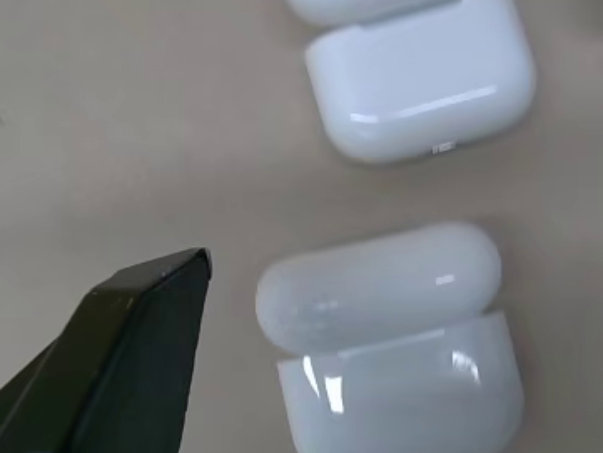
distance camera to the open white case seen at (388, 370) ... 12.2 cm
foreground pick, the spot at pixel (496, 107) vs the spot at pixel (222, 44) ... The spot at pixel (496, 107)
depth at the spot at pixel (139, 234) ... 14.8 cm
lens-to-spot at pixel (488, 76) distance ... 13.1 cm
